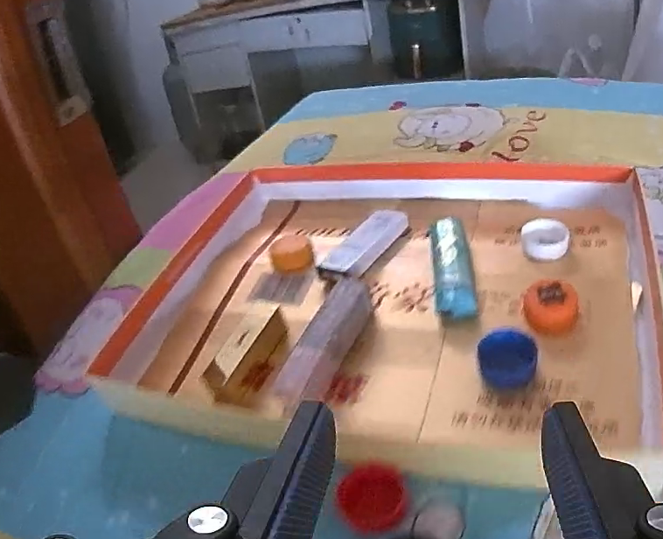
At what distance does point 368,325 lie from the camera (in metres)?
0.304

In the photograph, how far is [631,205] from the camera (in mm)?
314

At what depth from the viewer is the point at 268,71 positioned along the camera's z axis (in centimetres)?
204.6

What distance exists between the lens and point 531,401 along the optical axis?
238 mm

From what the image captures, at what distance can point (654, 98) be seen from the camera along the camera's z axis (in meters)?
0.488

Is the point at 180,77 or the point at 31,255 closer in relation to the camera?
the point at 31,255

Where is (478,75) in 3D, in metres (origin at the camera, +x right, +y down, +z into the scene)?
(0.510, -0.708, 1.819)

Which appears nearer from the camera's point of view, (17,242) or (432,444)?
(432,444)

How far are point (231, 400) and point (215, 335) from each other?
58 millimetres

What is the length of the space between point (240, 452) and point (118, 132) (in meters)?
3.030

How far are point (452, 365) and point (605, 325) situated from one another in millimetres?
86

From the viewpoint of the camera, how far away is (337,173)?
413 millimetres

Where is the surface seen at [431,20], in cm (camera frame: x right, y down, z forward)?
(31.2, -85.2, 168.5)

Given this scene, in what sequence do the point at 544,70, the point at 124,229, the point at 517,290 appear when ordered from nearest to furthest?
the point at 517,290 < the point at 124,229 < the point at 544,70

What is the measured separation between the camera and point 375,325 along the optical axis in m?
0.302

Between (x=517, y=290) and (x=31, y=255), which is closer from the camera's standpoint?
(x=517, y=290)

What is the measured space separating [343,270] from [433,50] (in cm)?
165.2

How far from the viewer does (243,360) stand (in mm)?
287

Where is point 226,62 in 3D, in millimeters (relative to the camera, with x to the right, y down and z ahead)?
(-438, -797, 1985)

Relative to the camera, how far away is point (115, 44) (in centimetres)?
272.7

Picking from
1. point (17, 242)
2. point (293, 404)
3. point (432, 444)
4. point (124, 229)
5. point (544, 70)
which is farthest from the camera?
point (544, 70)

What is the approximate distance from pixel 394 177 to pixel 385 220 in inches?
1.86

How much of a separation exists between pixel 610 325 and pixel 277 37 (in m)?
1.833
